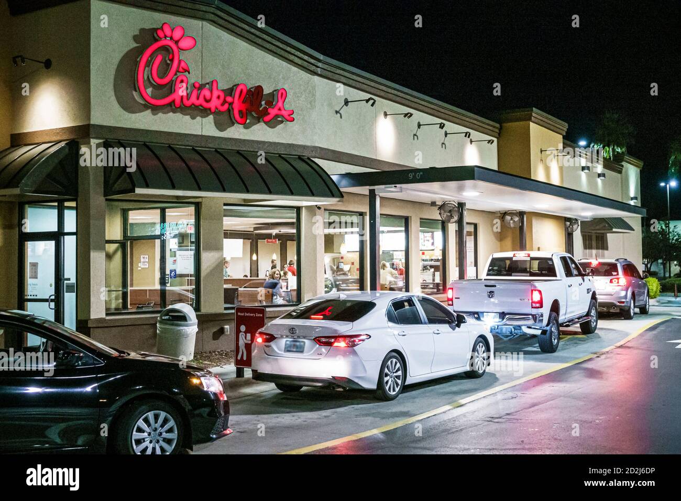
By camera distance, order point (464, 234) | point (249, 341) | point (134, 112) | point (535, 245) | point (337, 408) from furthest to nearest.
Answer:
point (535, 245), point (464, 234), point (134, 112), point (249, 341), point (337, 408)

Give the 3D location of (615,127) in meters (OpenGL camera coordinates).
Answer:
(17.95, 8.05, -45.94)

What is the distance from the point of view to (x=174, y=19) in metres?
14.3

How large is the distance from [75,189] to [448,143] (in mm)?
12830

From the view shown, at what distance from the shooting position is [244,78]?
15.4 m

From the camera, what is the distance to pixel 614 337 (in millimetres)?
17359

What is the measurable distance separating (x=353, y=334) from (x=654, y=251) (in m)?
57.9

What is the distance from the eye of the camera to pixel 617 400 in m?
9.67

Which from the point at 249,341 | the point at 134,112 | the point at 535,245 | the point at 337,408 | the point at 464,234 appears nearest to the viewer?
the point at 337,408

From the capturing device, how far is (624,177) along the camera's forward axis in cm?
4078

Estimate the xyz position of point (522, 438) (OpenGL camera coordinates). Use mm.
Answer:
(1948, -2015, -7559)

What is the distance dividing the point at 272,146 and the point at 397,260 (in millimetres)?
6633

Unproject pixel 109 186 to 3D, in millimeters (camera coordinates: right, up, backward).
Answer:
(-4346, 1209, -13266)

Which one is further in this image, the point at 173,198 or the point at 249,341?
the point at 173,198

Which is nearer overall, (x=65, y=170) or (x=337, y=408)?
(x=337, y=408)

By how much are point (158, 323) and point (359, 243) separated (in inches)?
283

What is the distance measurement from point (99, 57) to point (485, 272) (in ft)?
31.1

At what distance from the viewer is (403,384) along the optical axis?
10086 millimetres

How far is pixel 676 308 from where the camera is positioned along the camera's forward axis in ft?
91.4

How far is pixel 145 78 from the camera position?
45.4 feet

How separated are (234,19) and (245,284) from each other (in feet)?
19.1

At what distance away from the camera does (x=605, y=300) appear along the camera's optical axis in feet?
71.2

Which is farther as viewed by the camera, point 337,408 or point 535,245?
point 535,245
